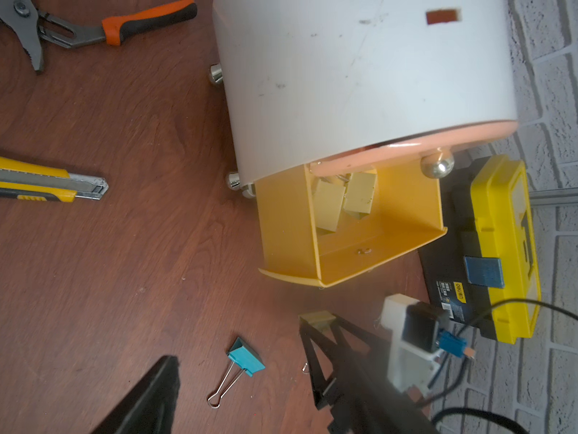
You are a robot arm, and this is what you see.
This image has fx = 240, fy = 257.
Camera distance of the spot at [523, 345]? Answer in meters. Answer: 0.639 m
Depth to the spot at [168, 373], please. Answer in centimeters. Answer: 8.0 cm
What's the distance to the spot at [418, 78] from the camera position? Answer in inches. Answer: 5.7 in
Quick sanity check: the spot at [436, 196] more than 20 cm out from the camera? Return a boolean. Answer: True
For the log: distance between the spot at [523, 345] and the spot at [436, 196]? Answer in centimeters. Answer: 59.9 cm
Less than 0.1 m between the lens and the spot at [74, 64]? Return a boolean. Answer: False
